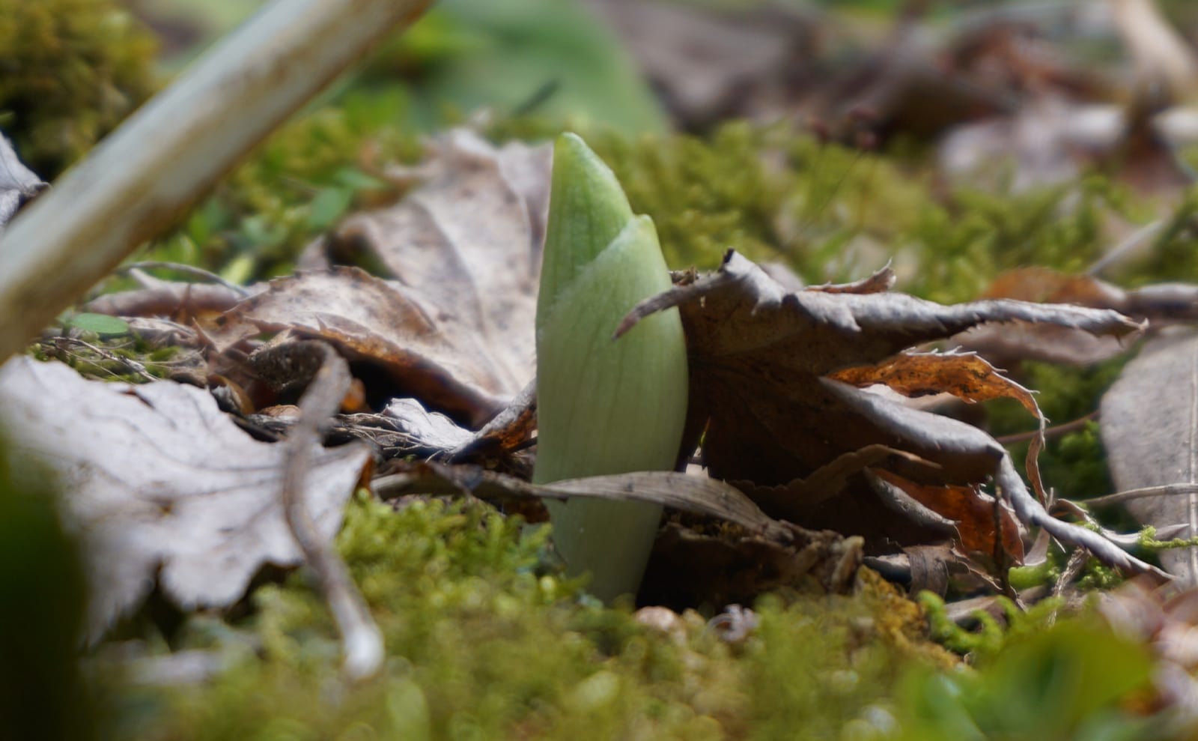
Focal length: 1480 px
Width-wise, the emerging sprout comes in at 13 millimetres.
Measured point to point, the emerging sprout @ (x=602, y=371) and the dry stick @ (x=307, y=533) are 31 millimetres apart.
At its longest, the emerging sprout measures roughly 42 millimetres.
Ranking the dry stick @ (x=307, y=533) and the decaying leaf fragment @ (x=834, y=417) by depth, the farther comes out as the decaying leaf fragment.
